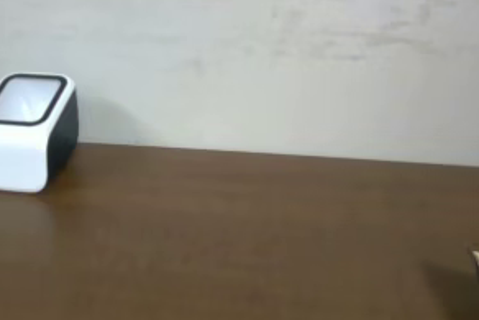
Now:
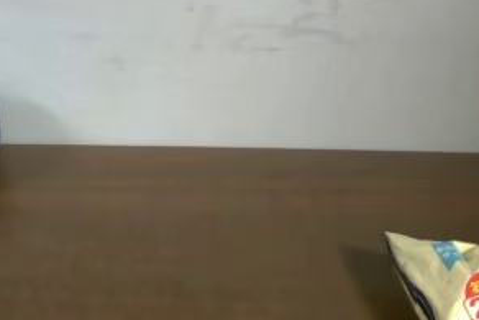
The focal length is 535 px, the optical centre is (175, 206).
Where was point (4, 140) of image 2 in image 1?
[82, 138]
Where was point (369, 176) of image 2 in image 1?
[453, 192]
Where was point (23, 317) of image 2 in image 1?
[100, 313]
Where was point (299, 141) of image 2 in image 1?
[377, 153]
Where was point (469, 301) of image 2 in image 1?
out of view
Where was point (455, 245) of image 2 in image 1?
out of view
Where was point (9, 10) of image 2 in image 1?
[94, 13]
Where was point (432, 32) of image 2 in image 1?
out of view
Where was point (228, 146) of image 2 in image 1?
[303, 155]
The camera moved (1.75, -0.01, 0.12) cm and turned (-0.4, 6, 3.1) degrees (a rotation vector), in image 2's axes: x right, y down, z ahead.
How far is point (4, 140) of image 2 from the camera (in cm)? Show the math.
In image 1: (82, 138)
Lens distortion: small
With the camera's turn undone = (82, 138) rotated by (0.4, -6, -3.1) degrees = (19, 139)
Parallax in x = 19 - 4 = 15 px
Pixels from centre = 19 - 175 = -156 px
Depth = (focal length * move right - pixels from centre * move ahead) / parallax = (535 * 1.75 - (-156) * 0.12) / 15 = (936.25 - (-18.72)) / 15 = 954.97 / 15 = 63.7 cm
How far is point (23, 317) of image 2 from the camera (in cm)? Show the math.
In image 1: (100, 313)
Lens distortion: small
With the camera's turn undone = (100, 313) rotated by (0.4, -6, -3.1) degrees = (48, 317)
Parallax in x = 48 - 23 = 25 px
Pixels from centre = 48 - 175 = -127 px
Depth = (focal length * move right - pixels from centre * move ahead) / parallax = (535 * 1.75 - (-127) * 0.12) / 25 = (936.25 - (-15.24)) / 25 = 951.49 / 25 = 38.1 cm
